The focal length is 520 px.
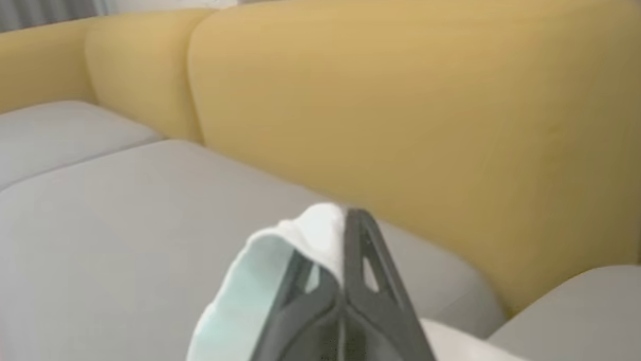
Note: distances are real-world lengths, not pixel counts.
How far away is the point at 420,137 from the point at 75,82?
7.171 feet

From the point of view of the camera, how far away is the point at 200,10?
1.646 meters

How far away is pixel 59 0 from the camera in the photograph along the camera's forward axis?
125.27 inches

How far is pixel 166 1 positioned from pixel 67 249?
1675 mm

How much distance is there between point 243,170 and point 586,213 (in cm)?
70.6

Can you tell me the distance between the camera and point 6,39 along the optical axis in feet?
7.813

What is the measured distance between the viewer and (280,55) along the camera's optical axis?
106.9cm

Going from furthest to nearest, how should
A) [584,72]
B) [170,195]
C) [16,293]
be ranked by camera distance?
[170,195], [16,293], [584,72]

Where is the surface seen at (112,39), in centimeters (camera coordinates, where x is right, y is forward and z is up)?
(-80.3, 202.7, 54.5)

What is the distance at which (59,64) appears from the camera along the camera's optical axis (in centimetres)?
244.0

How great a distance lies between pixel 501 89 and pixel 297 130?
20.29 inches

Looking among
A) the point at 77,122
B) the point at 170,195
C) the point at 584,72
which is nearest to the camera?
the point at 584,72

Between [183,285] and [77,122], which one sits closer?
[183,285]

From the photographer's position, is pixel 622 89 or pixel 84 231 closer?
pixel 622 89

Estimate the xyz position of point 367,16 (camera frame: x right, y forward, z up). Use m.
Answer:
(0.081, 0.886, 0.281)

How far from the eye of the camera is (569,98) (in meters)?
0.637

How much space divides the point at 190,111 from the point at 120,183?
505mm

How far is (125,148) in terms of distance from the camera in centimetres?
146.3

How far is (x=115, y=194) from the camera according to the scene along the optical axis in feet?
3.569

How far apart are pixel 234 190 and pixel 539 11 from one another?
0.631 metres

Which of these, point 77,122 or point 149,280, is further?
point 77,122

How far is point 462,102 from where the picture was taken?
702mm

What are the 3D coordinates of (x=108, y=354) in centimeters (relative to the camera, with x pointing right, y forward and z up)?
(-24.8, 61.1, -20.4)
